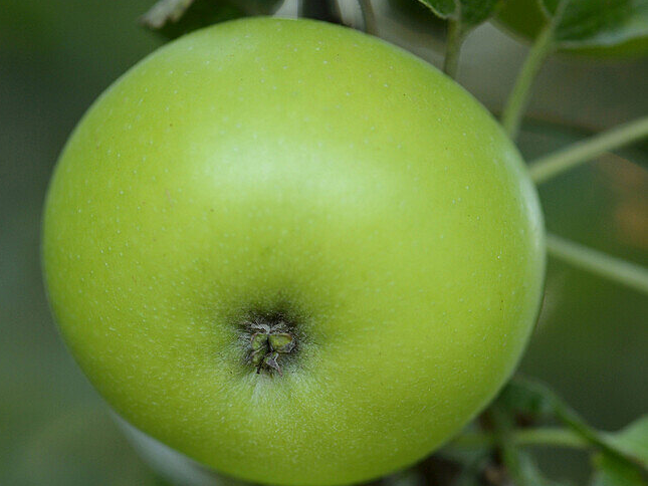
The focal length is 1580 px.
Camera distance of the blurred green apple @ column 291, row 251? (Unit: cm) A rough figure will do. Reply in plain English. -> The blurred green apple @ column 291, row 251 appears at a camera distance of 21 centimetres.
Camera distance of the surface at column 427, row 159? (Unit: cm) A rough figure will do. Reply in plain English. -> The surface at column 427, row 159 appears at a camera distance of 21 centimetres.
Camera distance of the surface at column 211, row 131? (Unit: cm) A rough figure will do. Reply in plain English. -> The surface at column 211, row 131 appears at a camera distance of 21 centimetres.
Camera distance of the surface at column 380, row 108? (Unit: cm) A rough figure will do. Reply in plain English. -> The surface at column 380, row 108 appears at a camera distance of 21 centimetres.
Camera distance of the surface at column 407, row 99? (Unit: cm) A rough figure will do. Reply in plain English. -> The surface at column 407, row 99 appears at a camera distance of 21 centimetres.
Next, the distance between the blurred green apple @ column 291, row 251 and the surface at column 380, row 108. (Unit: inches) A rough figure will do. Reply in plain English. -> Measured in 3D, the distance from the blurred green apple @ column 291, row 251 to the surface at column 380, row 108 is 1 inch.
